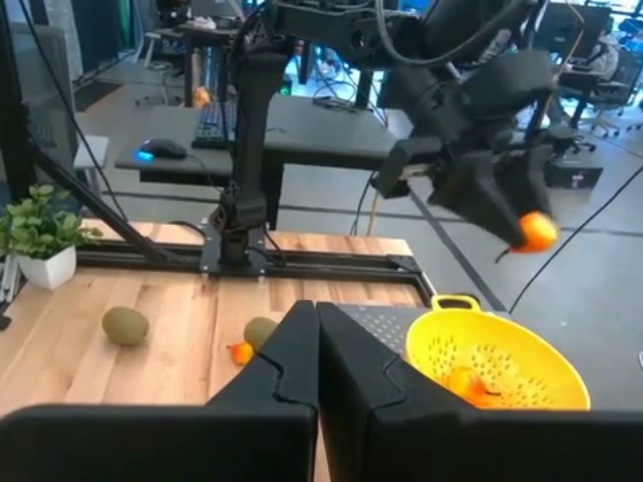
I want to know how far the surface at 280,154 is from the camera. 112 cm
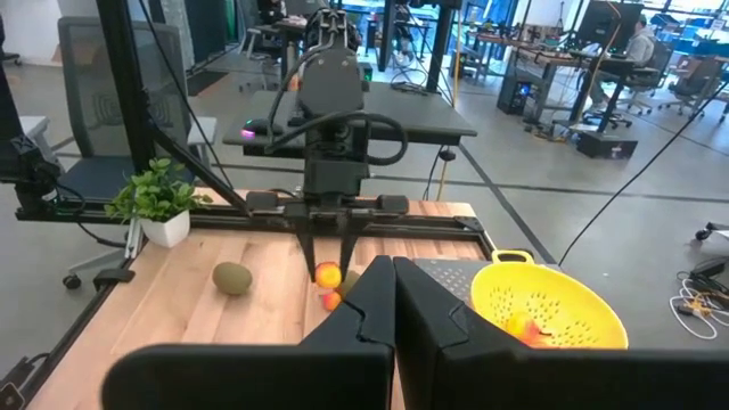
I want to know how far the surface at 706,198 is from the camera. 339 cm
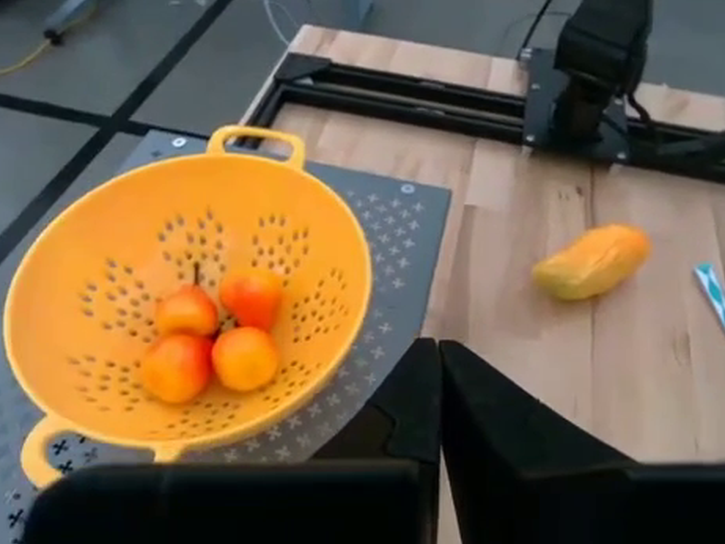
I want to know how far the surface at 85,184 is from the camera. 174 cm
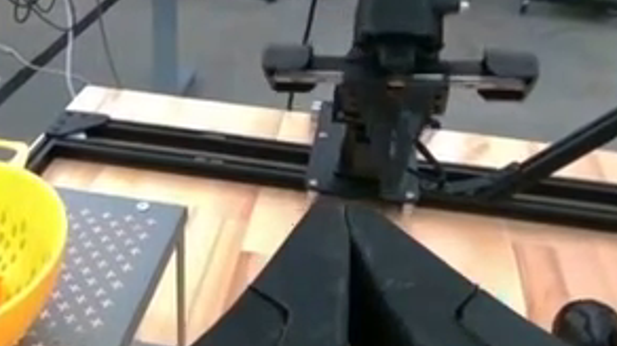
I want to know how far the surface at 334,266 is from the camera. 8 cm
